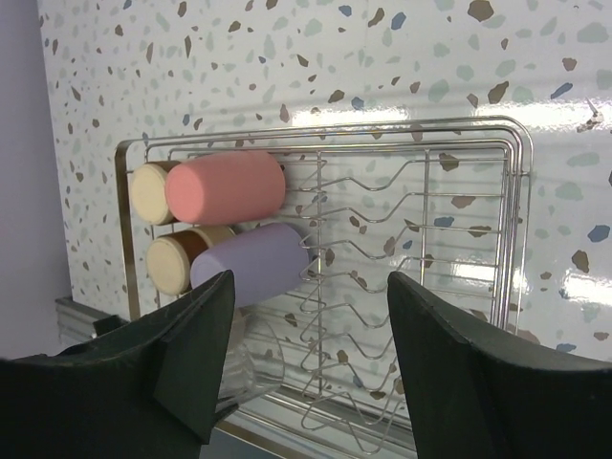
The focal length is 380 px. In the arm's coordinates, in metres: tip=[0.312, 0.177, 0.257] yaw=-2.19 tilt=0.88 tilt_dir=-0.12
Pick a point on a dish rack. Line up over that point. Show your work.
Dish rack: at (424, 198)
Going straight down, the gripper lands at: (441, 224)
Error right in the image ≈ -0.017 m
Error up in the image ≈ 0.024 m
Image right, in the arm's axes = (cos(yaw), sin(yaw)) = (cos(-2.19), sin(-2.19)) = (-0.580, -0.814)
Image up, in the arm's axes = (-sin(yaw), cos(yaw)) = (0.814, -0.580)
Move = error right * image right + error up * image up = -0.017 * (-0.580, -0.814) + 0.024 * (0.814, -0.580) = (0.029, 0.000) m
Target = tip + move = (0.312, 0.177) + (0.029, 0.000) = (0.341, 0.177) m
Length of the move = sqrt(0.029^2 + 0.000^2) = 0.029 m
Lined up already (within 0.02 m)? 0.029 >= 0.02, so no
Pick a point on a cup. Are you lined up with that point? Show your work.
Cup: at (266, 257)
Going straight down, the gripper lands at: (441, 224)
Error right in the image ≈ -0.143 m
Error up in the image ≈ -0.031 m
Image right, in the arm's axes = (cos(yaw), sin(yaw)) = (cos(-2.19), sin(-2.19)) = (-0.580, -0.814)
Image up, in the arm's axes = (-sin(yaw), cos(yaw)) = (0.814, -0.580)
Move = error right * image right + error up * image up = -0.143 * (-0.580, -0.814) + (-0.031) * (0.814, -0.580) = (0.058, 0.134) m
Target = tip + move = (0.312, 0.177) + (0.058, 0.134) = (0.370, 0.311) m
Length of the move = sqrt(0.058^2 + 0.134^2) = 0.146 m
Lined up (within 0.02 m)? 0.146 >= 0.02, so no
